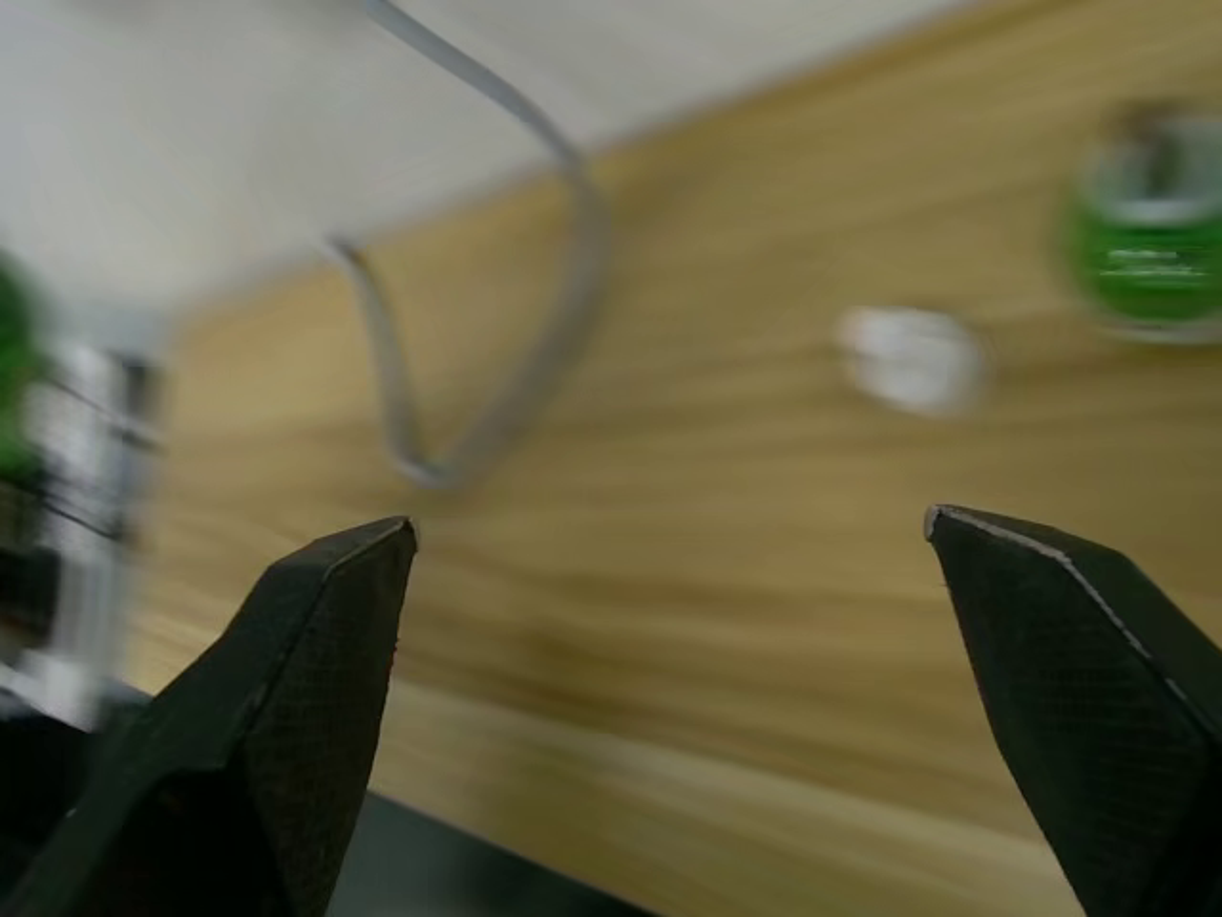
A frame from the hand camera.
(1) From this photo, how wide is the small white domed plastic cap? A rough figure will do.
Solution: ~3 cm
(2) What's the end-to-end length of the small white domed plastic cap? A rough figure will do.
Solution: ~4 cm
